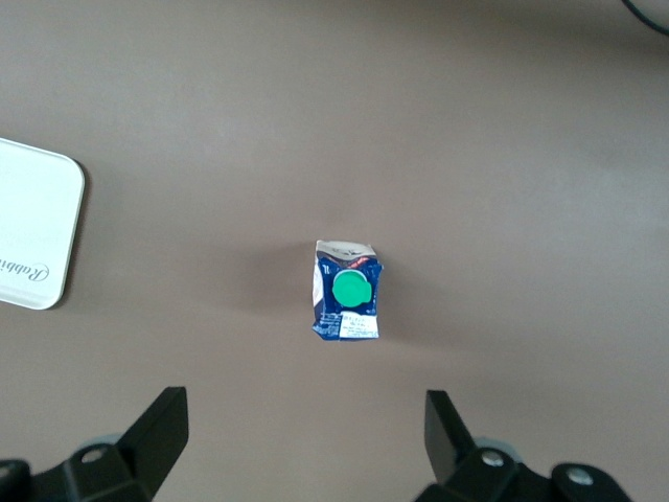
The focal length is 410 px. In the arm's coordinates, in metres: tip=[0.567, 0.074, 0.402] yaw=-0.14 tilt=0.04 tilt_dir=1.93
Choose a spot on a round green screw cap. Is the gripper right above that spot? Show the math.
Round green screw cap: at (351, 290)
Spot straight below the gripper: (327, 298)
Offset right in the picture ≈ 0.022 m
Offset up in the picture ≈ 0.008 m
Picture right, in the arm's axes = (cos(yaw), sin(yaw)) = (cos(-0.14), sin(-0.14)) = (0.990, -0.140)
Picture up, in the arm's axes = (-sin(yaw), cos(yaw)) = (0.140, 0.990)
Move = offset right × picture right + offset up × picture up = 0.022 × (0.990, -0.140) + 0.008 × (0.140, 0.990) = (0.023, 0.005) m
Goal = tip + move = (0.567, 0.074) + (0.023, 0.005) = (0.590, 0.079) m
Distance to move = √(0.023² + 0.005²) = 0.024 m
Lined up (within 0.02 m)? 0.024 ≥ 0.02, so no
